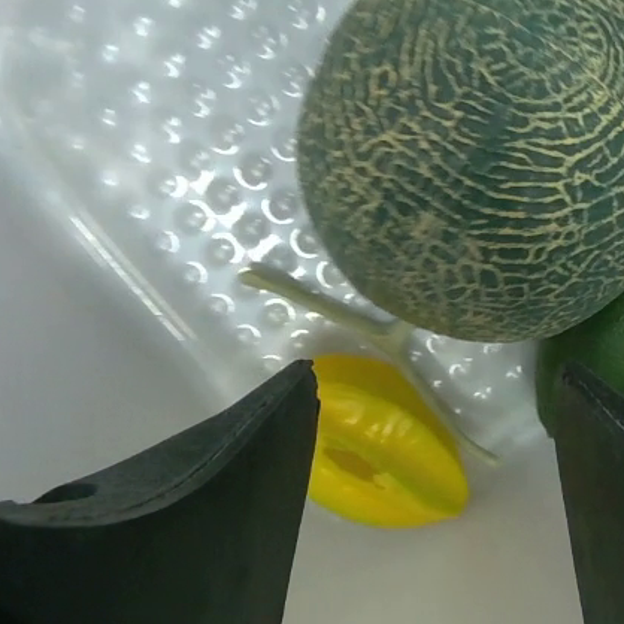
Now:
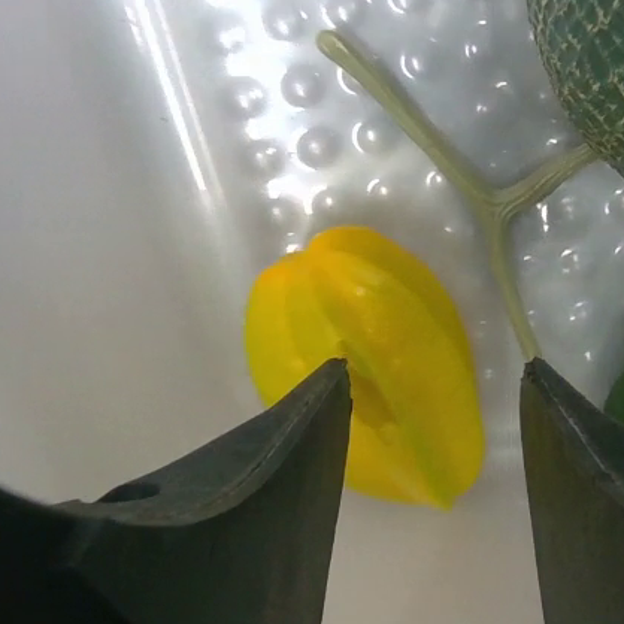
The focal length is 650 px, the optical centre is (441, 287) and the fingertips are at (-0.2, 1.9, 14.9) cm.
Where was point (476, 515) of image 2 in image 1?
[484, 516]
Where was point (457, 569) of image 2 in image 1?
[477, 561]
